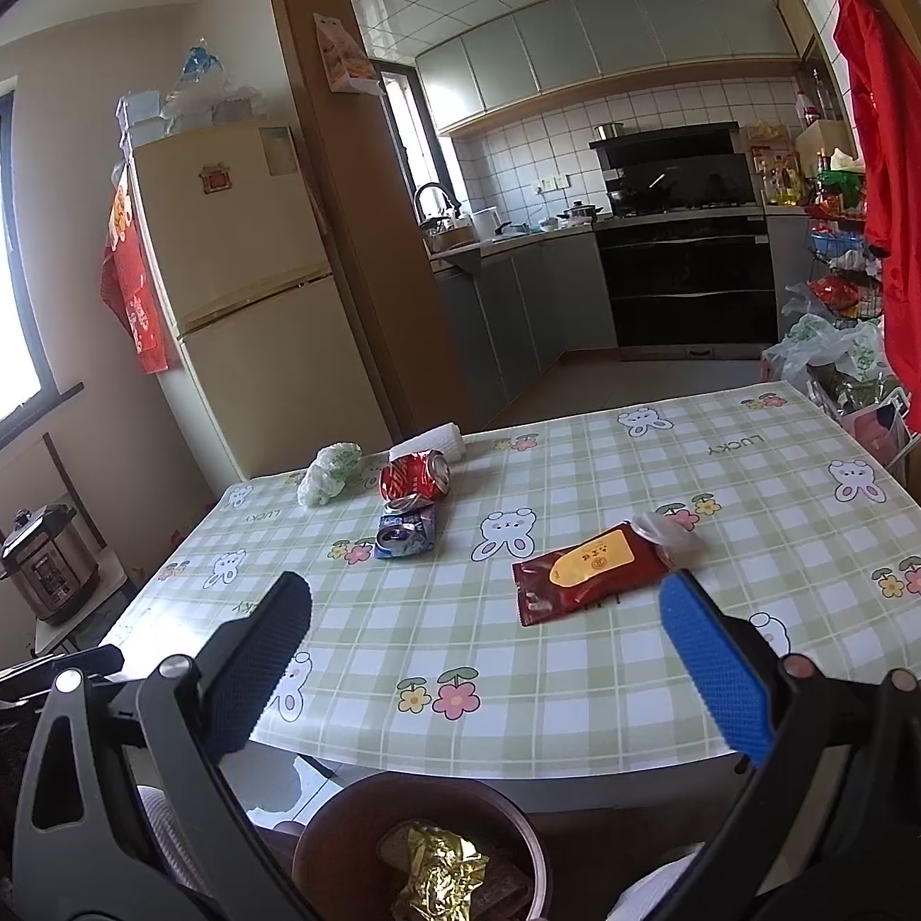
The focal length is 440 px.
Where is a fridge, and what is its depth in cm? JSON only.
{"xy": [264, 382], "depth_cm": 94.5}
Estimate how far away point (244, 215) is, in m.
0.823
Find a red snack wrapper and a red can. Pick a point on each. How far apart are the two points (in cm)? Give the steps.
Red snack wrapper: at (559, 583), depth ≈ 40.6 cm
Red can: at (414, 481), depth ≈ 63.8 cm
Gap in the image plane ≈ 19.7 cm
Depth gap = 63.8 − 40.6 = 23.2 cm
Straight-line distance = √(gap in the image plane² + depth gap²) = √(19.7² + 23.2²) = 30.4 cm
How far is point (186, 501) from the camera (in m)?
1.292
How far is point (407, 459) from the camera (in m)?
0.662
